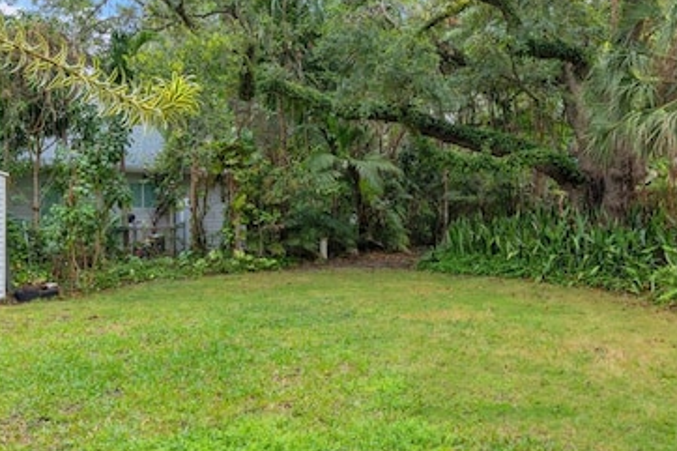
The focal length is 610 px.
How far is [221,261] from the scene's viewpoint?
10123 millimetres

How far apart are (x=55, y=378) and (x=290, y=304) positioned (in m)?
3.08

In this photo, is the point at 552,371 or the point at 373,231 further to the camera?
the point at 373,231

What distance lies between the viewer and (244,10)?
9604 millimetres

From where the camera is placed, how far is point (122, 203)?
29.5 ft

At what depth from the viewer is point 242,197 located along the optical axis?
10169 millimetres

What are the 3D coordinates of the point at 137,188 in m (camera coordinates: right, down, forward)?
(-4.20, -0.79, 12.62)

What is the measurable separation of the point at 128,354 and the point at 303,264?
6.01 metres

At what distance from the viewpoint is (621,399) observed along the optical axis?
4.04 meters

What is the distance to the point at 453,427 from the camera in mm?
3541

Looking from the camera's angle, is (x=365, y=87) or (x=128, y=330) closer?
(x=128, y=330)

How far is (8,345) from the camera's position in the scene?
17.1 ft

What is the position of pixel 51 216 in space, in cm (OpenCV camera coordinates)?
(-398, -13, 839)

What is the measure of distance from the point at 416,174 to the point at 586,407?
9267 mm

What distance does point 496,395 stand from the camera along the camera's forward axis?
4.06m

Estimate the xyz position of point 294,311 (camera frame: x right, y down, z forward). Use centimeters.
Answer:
(-48, 93, 659)

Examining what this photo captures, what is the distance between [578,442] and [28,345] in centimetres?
437

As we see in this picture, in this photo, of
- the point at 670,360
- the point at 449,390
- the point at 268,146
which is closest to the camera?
the point at 449,390

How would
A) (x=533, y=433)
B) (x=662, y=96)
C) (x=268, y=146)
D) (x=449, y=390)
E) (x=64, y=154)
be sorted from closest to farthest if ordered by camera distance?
(x=533, y=433) < (x=449, y=390) < (x=662, y=96) < (x=64, y=154) < (x=268, y=146)

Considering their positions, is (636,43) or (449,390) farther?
(636,43)

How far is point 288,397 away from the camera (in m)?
4.01

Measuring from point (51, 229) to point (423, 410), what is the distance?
630 centimetres

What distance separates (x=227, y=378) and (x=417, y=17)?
8944mm
